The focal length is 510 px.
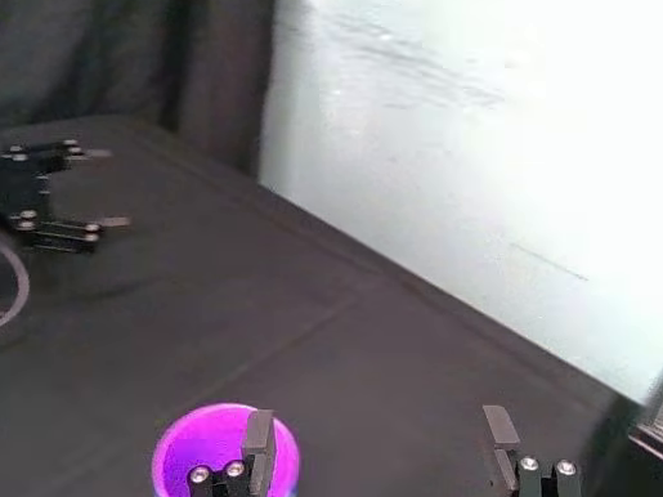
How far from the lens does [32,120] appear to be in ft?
2.54

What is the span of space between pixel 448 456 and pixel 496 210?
0.48m

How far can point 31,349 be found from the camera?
41.0 cm

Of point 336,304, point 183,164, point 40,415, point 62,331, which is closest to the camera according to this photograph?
point 40,415

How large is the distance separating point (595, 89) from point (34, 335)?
66.7cm

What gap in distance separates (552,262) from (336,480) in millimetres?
522

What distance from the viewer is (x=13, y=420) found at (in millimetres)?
355

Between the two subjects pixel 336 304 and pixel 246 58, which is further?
pixel 246 58

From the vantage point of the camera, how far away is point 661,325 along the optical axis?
0.65 meters

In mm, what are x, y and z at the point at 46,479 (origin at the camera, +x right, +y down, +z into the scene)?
(-182, 148, 323)

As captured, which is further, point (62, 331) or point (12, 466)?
point (62, 331)

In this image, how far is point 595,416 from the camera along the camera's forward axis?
16.91 inches

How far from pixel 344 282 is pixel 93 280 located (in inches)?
9.85

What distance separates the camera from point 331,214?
1039 mm

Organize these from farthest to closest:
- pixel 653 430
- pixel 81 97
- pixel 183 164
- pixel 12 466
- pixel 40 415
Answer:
pixel 81 97, pixel 183 164, pixel 40 415, pixel 12 466, pixel 653 430

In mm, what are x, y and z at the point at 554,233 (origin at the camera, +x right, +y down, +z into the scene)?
(321, -21, 721)

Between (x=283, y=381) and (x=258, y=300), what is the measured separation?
0.11m

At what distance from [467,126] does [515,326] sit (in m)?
0.33

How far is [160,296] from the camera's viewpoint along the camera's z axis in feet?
1.60

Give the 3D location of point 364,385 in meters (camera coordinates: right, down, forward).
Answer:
(0.028, 0.116, 0.426)

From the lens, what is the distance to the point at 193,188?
0.68m

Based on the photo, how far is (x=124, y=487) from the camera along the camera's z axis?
0.33 m

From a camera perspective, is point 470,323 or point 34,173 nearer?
point 34,173
